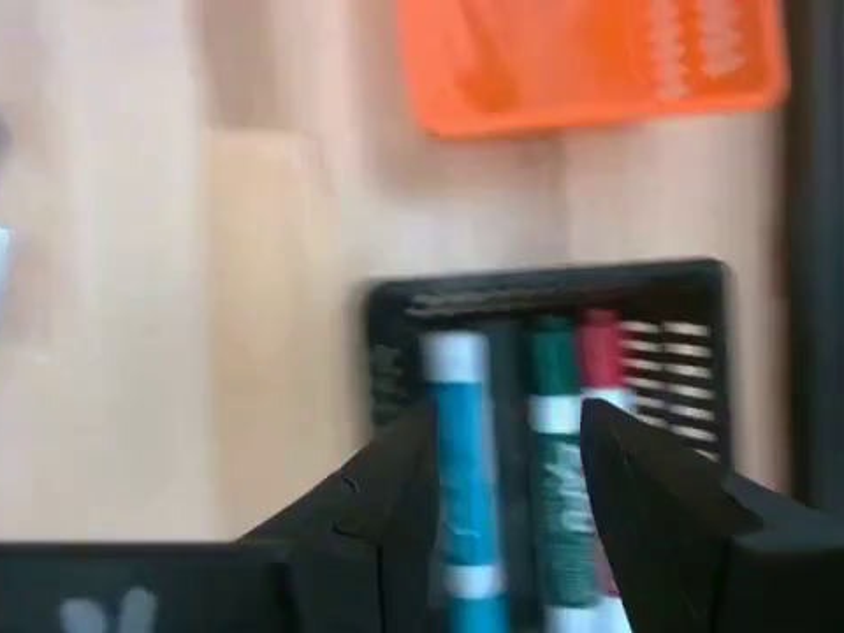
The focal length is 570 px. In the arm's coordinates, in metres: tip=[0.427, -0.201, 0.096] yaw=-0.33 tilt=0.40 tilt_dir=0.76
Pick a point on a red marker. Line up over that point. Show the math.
Red marker: pixel (600, 333)
Where the gripper would land: (438, 372)
Error right in the image ≈ 0.059 m
Error up in the image ≈ 0.013 m
Image right, in the arm's axes = (cos(yaw), sin(yaw)) = (cos(-0.33), sin(-0.33)) = (0.946, -0.324)
Image up, in the arm's axes = (-sin(yaw), cos(yaw)) = (0.324, 0.946)
Move = error right × image right + error up × image up = 0.059 × (0.946, -0.324) + 0.013 × (0.324, 0.946) = (0.060, -0.007) m
Target = tip + move = (0.427, -0.201) + (0.060, -0.007) = (0.487, -0.208) m
Distance to move = √(0.060² + (-0.007)²) = 0.060 m
Lined up to begin with (within 0.02 m)? 0.060 ≥ 0.02, so no
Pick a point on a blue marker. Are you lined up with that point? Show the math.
Blue marker: pixel (456, 350)
Where the gripper would land: (438, 372)
Error right in the image ≈ 0.006 m
Error up in the image ≈ 0.007 m
Image right, in the arm's axes = (cos(yaw), sin(yaw)) = (cos(-0.33), sin(-0.33)) = (0.946, -0.324)
Image up, in the arm's axes = (-sin(yaw), cos(yaw)) = (0.324, 0.946)
Move = error right × image right + error up × image up = 0.006 × (0.946, -0.324) + 0.007 × (0.324, 0.946) = (0.008, 0.005) m
Target = tip + move = (0.427, -0.201) + (0.008, 0.005) = (0.435, -0.196) m
Distance to move = √(0.008² + 0.005²) = 0.009 m
Lined up (within 0.02 m)? 0.009 < 0.02, so yes
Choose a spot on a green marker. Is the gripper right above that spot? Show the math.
Green marker: pixel (565, 521)
Where the gripper would land: (438, 372)
Error right in the image ≈ 0.047 m
Error up in the image ≈ -0.055 m
Image right, in the arm's axes = (cos(yaw), sin(yaw)) = (cos(-0.33), sin(-0.33)) = (0.946, -0.324)
Image up, in the arm's axes = (-sin(yaw), cos(yaw)) = (0.324, 0.946)
Move = error right × image right + error up × image up = 0.047 × (0.946, -0.324) + (-0.055) × (0.324, 0.946) = (0.027, -0.067) m
Target = tip + move = (0.427, -0.201) + (0.027, -0.067) = (0.454, -0.268) m
Distance to move = √(0.027² + (-0.067)²) = 0.072 m
Lined up (within 0.02 m)? 0.072 ≥ 0.02, so no
